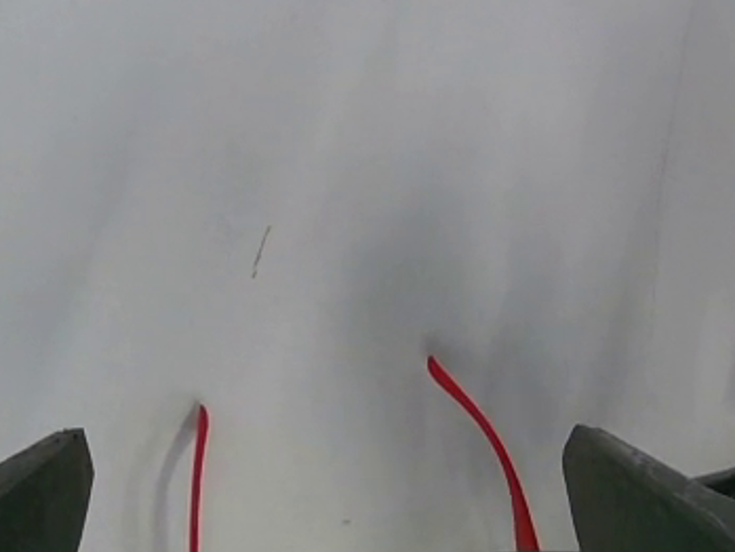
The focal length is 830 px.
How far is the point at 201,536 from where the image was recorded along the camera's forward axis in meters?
0.329

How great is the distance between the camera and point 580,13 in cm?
45.4

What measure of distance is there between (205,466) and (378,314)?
103 mm

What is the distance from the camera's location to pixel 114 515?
32.0 centimetres

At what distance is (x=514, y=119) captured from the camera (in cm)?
42.5

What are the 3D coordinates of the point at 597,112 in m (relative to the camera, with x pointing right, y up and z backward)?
(0.120, 0.085, -0.443)

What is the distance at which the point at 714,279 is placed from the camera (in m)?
0.446

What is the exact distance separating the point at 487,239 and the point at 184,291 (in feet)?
0.489

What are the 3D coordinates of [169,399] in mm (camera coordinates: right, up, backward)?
(-83, -52, -338)

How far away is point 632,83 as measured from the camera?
0.456 metres

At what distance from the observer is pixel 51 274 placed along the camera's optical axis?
0.333 metres

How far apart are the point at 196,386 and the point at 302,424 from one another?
0.048 metres

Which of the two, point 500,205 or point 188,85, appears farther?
point 500,205

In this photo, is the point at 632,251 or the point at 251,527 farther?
the point at 632,251

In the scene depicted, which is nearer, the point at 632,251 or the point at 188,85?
the point at 188,85

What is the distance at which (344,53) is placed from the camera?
0.401m

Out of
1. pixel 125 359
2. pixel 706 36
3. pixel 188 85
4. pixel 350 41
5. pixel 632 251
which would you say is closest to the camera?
pixel 125 359

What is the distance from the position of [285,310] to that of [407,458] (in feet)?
0.282

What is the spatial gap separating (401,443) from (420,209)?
0.364ft

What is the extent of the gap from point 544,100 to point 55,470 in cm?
35.8

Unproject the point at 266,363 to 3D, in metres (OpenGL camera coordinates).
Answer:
(-0.044, -0.038, -0.355)

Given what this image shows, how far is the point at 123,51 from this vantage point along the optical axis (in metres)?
0.365

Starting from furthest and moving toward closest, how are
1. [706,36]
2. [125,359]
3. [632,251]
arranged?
[706,36]
[632,251]
[125,359]
